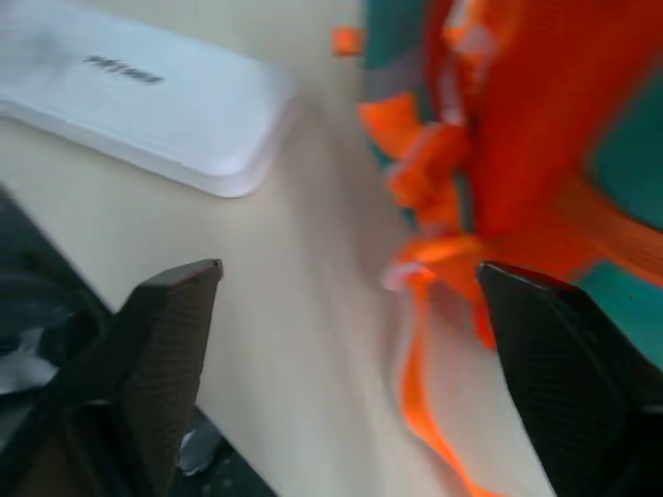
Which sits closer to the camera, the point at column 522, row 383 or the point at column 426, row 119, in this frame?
The point at column 522, row 383
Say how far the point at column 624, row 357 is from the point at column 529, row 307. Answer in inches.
0.7 in
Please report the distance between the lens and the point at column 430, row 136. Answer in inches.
6.7 in
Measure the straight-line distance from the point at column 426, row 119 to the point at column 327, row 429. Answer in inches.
5.4 in
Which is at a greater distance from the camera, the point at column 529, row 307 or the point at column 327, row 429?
The point at column 327, row 429
